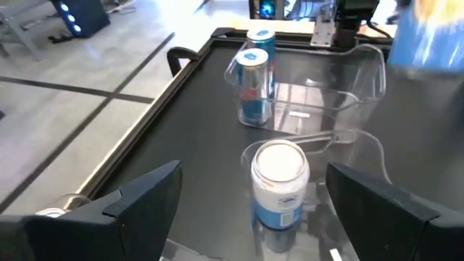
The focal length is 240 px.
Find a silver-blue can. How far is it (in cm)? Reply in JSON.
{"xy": [251, 57], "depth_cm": 38.3}
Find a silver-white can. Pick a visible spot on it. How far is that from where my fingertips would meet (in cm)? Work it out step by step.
Where the fingertips would meet: at (256, 173), depth ≈ 11.0 cm
Silver-white can: at (279, 164), depth ≈ 26.1 cm
Forward = object depth - fingertip depth = 26.1 - 11.0 = 15.1 cm
Right of the fingertips ≈ 4.0 cm
Down from the fingertips ≈ 1.6 cm
Straight-line distance = √(forward² + right² + down²) = √(15.1² + 4.0² + 1.6²) = 15.7 cm
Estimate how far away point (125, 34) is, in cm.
289.8
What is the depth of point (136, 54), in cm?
251.5
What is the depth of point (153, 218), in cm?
7.7
